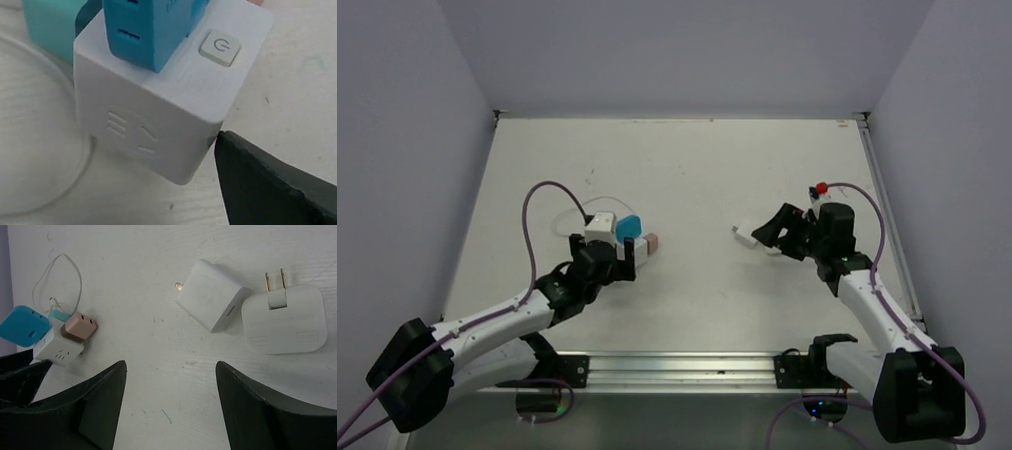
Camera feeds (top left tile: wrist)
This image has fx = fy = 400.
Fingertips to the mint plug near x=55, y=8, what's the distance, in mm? 59
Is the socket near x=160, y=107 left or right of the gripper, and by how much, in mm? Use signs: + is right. 21
